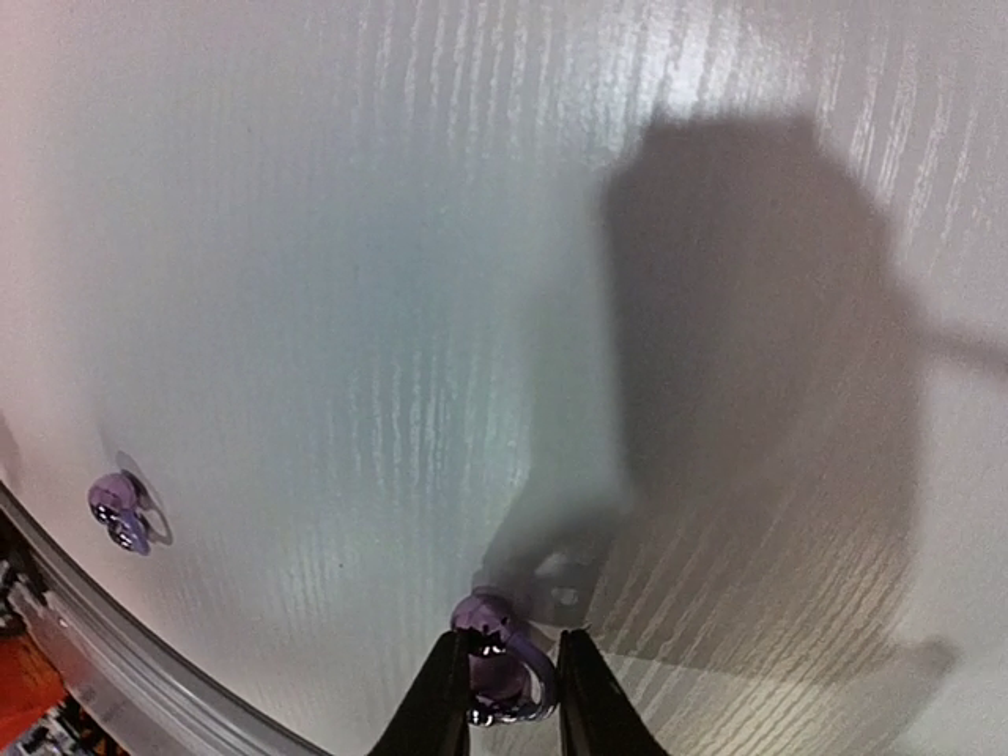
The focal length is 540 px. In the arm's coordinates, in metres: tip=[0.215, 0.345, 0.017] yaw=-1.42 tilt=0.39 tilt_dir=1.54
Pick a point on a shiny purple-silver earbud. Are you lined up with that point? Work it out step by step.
Shiny purple-silver earbud: at (114, 496)
Going straight down, the gripper lands at: (512, 653)
Gap right in the image ≈ -0.130 m
Gap up in the image ≈ 0.003 m
Image right, in the arm's axes = (cos(yaw), sin(yaw)) = (cos(-1.42), sin(-1.42)) = (0.150, -0.989)
Image up, in the arm's axes = (-sin(yaw), cos(yaw)) = (0.989, 0.150)
Move = gap right × image right + gap up × image up = -0.130 × (0.150, -0.989) + 0.003 × (0.989, 0.150) = (-0.017, 0.129) m
New position = tip + move = (0.215, 0.345) + (-0.017, 0.129) = (0.198, 0.474) m
Length of the move = √((-0.017)² + 0.129²) = 0.130 m
Lined up (within 0.02 m)? 0.130 ≥ 0.02, so no
